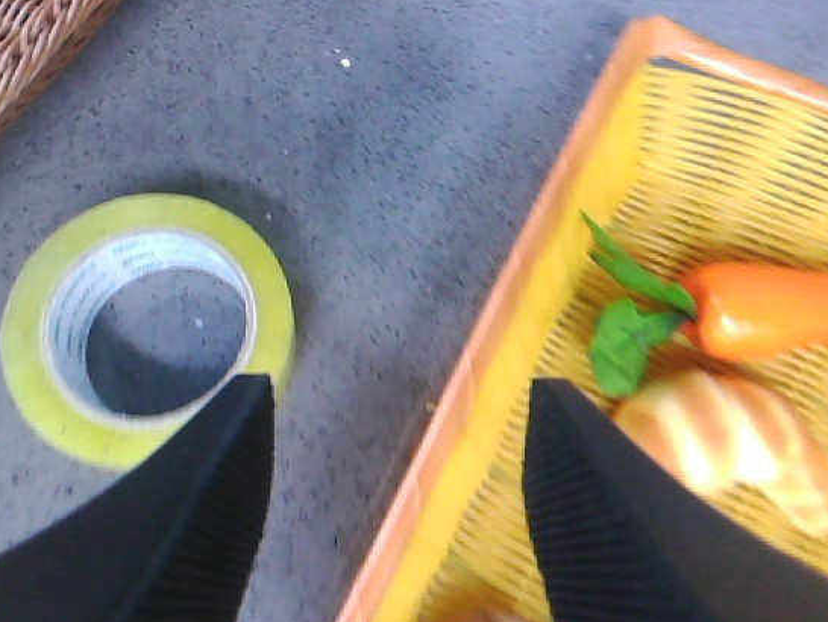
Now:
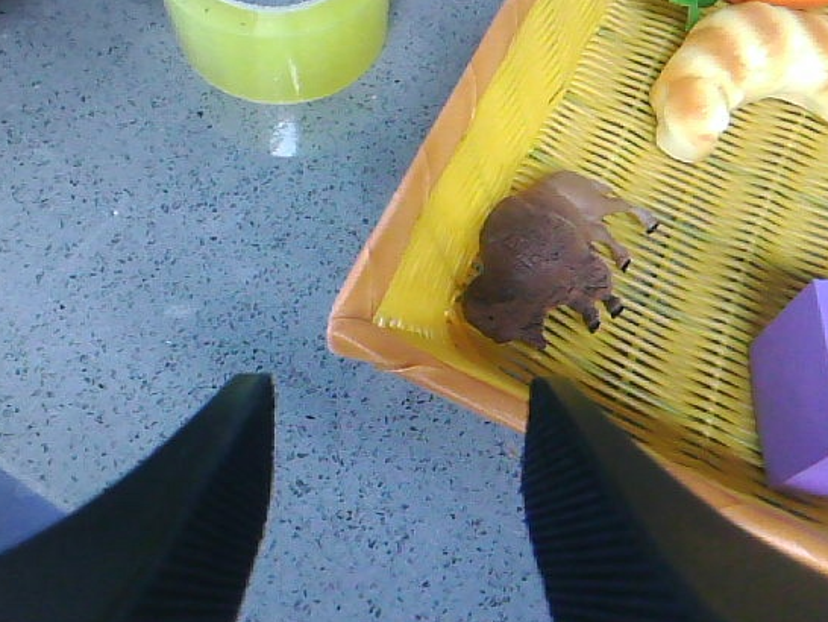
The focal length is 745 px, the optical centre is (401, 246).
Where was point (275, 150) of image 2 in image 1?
hidden
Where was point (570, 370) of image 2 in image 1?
out of view
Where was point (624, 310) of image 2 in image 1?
out of view
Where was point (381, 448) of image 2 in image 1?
out of view
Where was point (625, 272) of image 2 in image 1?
out of view
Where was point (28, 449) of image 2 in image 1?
out of view
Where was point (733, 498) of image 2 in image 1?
out of view
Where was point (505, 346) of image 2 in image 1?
out of view
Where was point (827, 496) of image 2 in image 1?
out of view
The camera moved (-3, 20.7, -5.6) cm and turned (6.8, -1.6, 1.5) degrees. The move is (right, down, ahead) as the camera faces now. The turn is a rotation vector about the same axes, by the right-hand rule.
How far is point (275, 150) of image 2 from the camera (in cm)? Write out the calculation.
Match in image 1: hidden, so can't triangulate
Depth ≈ 35.4 cm
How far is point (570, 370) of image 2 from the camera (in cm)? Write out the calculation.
Match in image 1: out of view, so can't triangulate
Depth ≈ 30.1 cm
